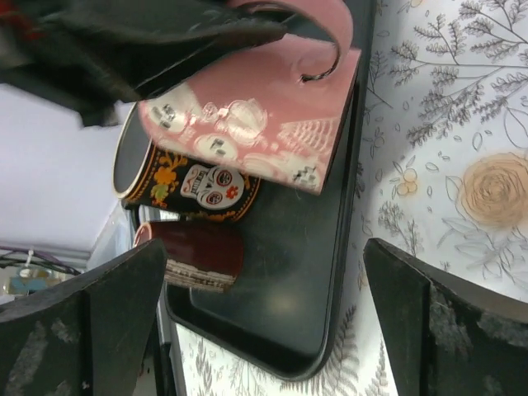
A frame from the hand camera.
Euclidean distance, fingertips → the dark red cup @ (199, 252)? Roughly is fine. Approximately 18 centimetres
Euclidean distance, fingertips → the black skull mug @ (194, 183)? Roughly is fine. Approximately 17 centimetres
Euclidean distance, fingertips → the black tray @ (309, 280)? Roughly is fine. Approximately 13 centimetres
